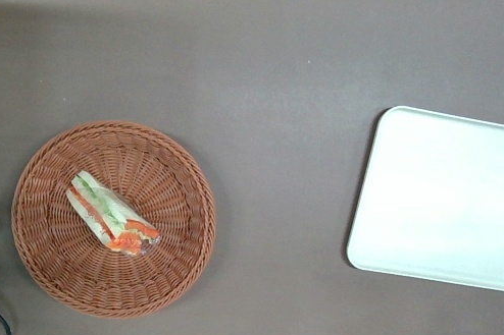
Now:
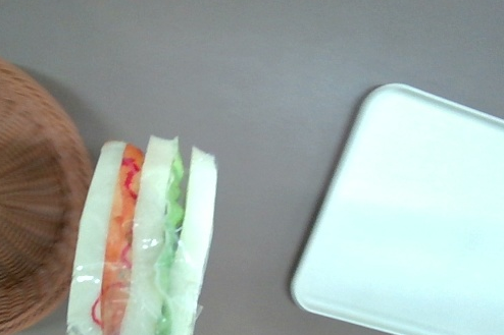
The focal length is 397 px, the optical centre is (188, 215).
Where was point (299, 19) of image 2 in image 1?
[328, 73]
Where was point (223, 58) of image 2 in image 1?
[281, 105]
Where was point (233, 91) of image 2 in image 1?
[290, 125]
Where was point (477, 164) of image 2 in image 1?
[464, 151]
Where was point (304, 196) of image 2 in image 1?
[347, 188]
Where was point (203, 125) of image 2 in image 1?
[273, 150]
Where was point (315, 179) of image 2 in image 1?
[353, 176]
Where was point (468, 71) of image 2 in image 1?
[446, 90]
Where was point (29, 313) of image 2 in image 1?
[175, 290]
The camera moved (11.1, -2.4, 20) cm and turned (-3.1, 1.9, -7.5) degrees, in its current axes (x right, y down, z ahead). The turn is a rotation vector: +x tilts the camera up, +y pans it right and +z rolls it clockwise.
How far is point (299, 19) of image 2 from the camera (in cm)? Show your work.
Same point in image 1: (328, 73)
Lens distortion: small
Corrected for the turn = (328, 73) rotated by (3.1, -1.9, 7.5) degrees = (335, 69)
Parallax in y = 69 - 19 = 50 px
Pixels from centre = 69 - 215 = -146 px
Depth = (focal length * move down - pixels from centre * move ahead) / parallax = (397 * (-2.4) - (-146) * 20) / 50 = (-952.8 - (-2920)) / 50 = 1967.2 / 50 = 39.3 cm
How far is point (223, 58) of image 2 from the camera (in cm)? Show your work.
Same point in image 1: (281, 105)
Lens distortion: small
Corrected for the turn = (281, 105) rotated by (3.1, -1.9, 7.5) degrees = (284, 95)
Parallax in x = 284 - 223 = 61 px
Pixels from centre = 284 - 188 = 96 px
Depth = (focal length * move right - pixels from centre * move ahead) / parallax = (397 * 11.1 - 96 * 20) / 61 = (4406.7 - 1920) / 61 = 2486.7 / 61 = 40.8 cm
